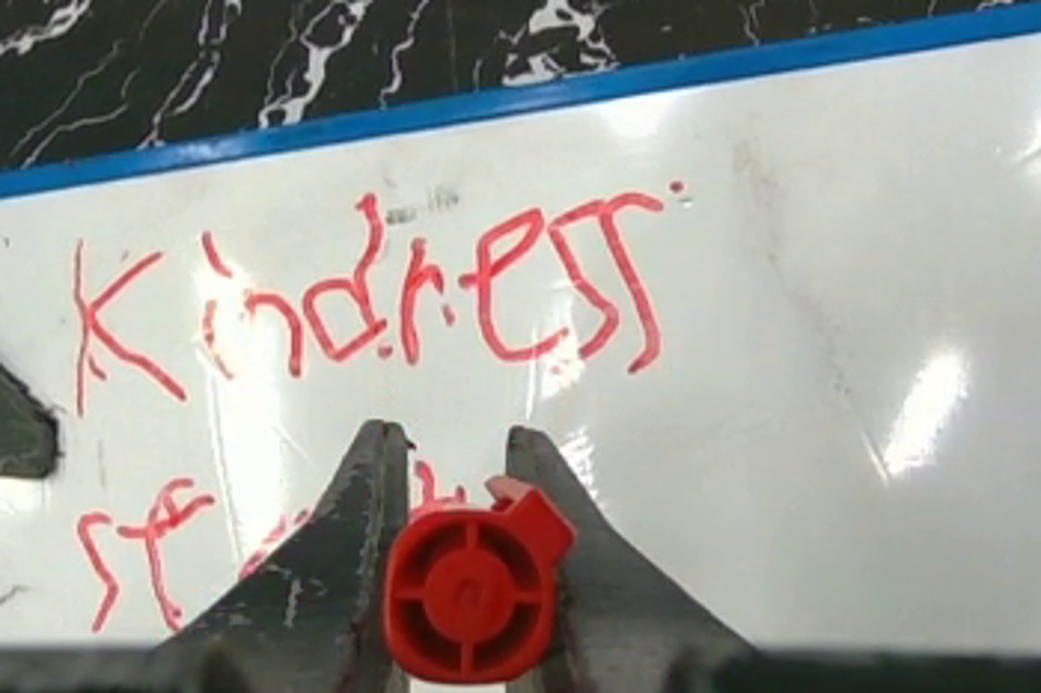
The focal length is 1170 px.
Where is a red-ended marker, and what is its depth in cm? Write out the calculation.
Pixel: (462, 593)
Edge pixels: (478, 510), (478, 682)
Size in pixels = 682 − 510 = 172 px
Real size ≈ 1.3 cm
Depth = focal length × real size ÷ size in pixels = 1170 × 1.3 ÷ 172 = 8.8 cm
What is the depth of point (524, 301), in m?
0.233
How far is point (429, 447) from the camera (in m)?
0.240
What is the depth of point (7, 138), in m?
0.512
